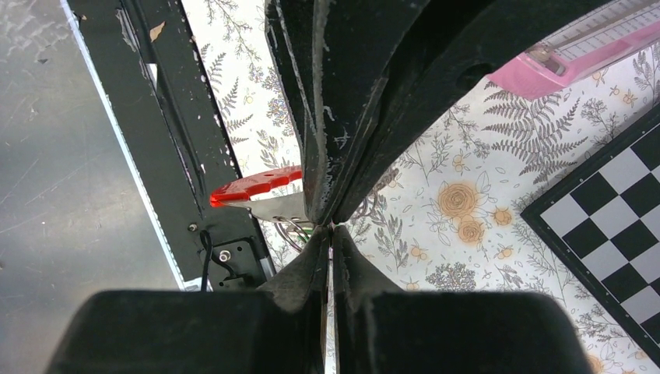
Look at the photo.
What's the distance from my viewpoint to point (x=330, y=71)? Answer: 7.3 cm
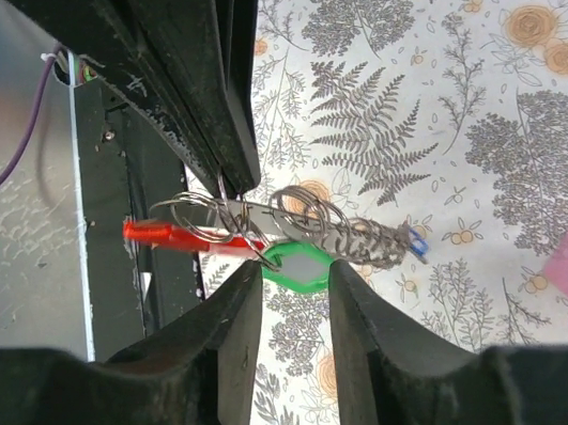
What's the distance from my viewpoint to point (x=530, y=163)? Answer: 35.4 cm
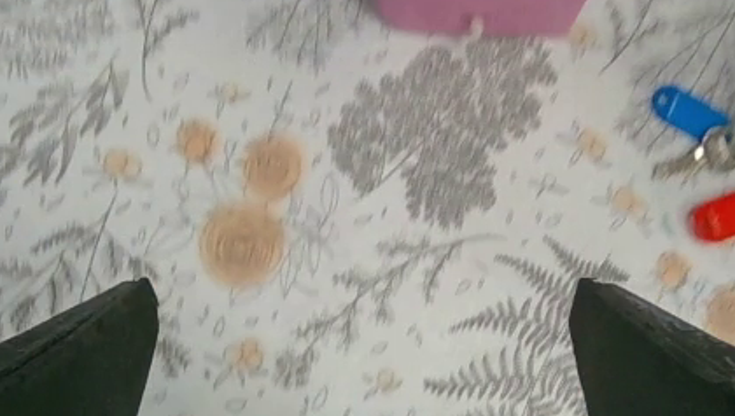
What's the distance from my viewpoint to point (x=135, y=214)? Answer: 35.5 cm
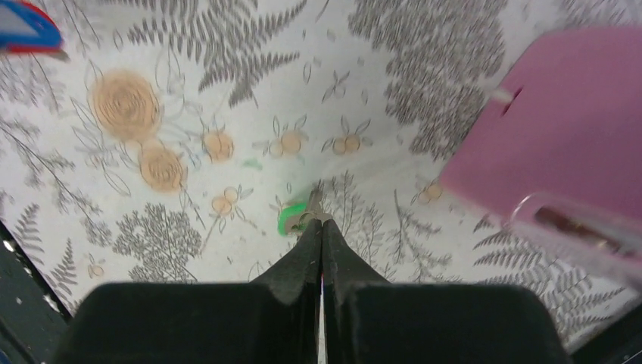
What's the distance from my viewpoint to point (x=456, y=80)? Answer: 18.7 cm
